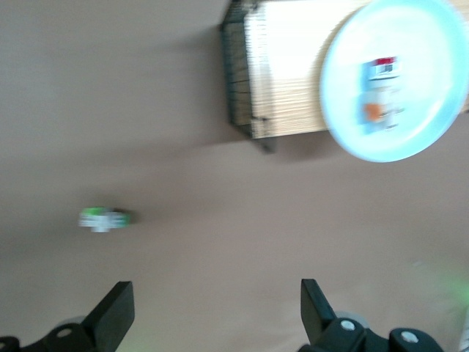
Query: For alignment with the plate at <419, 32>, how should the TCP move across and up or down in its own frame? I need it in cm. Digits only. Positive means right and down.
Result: (22.4, -21.9)
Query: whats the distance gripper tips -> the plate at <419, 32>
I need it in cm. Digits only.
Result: 36.5
